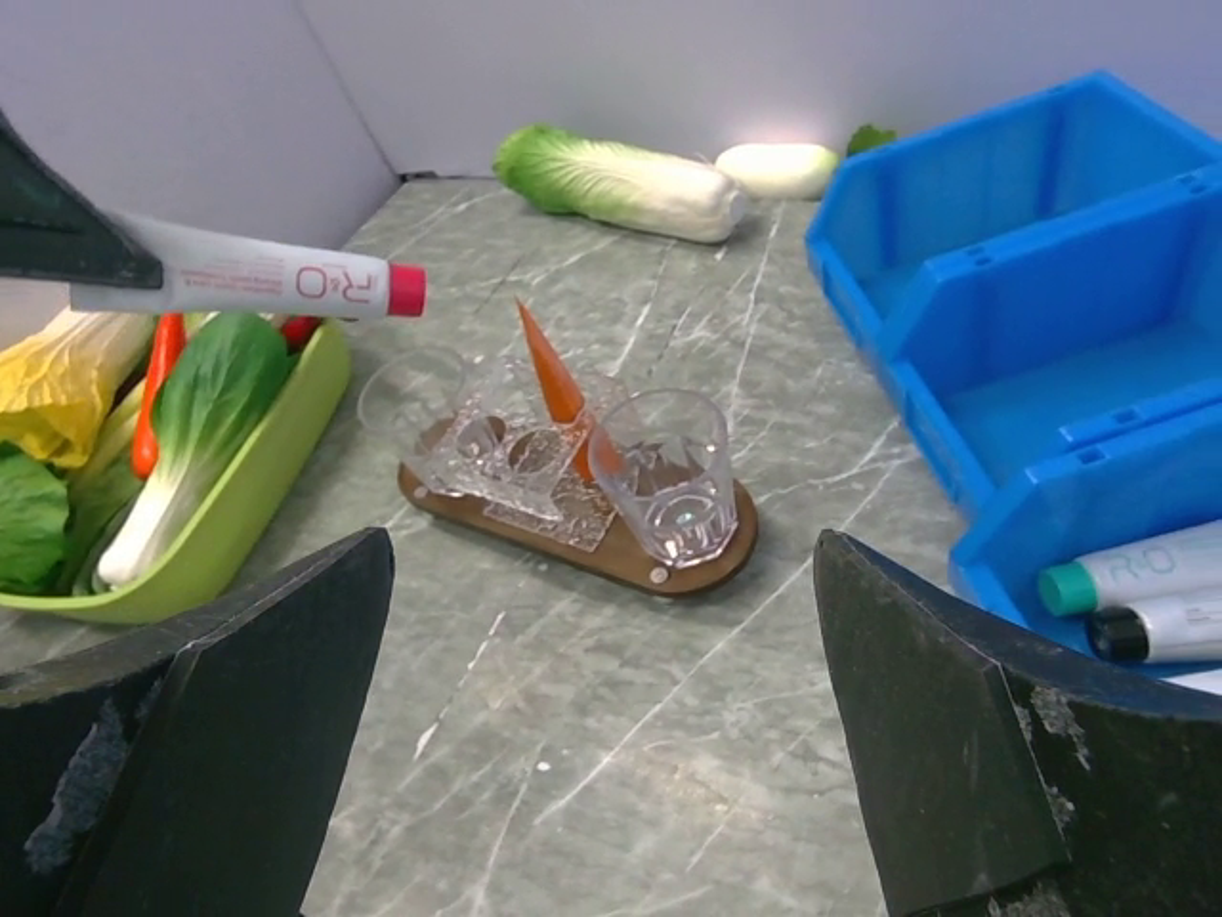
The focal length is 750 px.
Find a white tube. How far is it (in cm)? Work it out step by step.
Pixel: (1177, 562)
Endpoints: (1127, 545), (1138, 599)
Size in pixels = sqrt((1138 - 1127)**2 + (599 - 545)**2) = 55 px
Real size ~ 3.0 cm
Distance = focal length * real size / size in pixels = 750 * 3.0 / 55 = 40.9 cm
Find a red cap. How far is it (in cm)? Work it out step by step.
Pixel: (409, 281)
Endpoints: (406, 316), (409, 267)
Size in pixels = sqrt((409 - 406)**2 + (316 - 267)**2) = 49 px
Real size ~ 2.6 cm
Distance = focal length * real size / size in pixels = 750 * 2.6 / 49 = 39.8 cm
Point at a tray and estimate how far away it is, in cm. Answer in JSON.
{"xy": [210, 549], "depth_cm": 58.5}
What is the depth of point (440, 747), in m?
0.483
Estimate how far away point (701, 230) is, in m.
0.711
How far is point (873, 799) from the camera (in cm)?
11.3
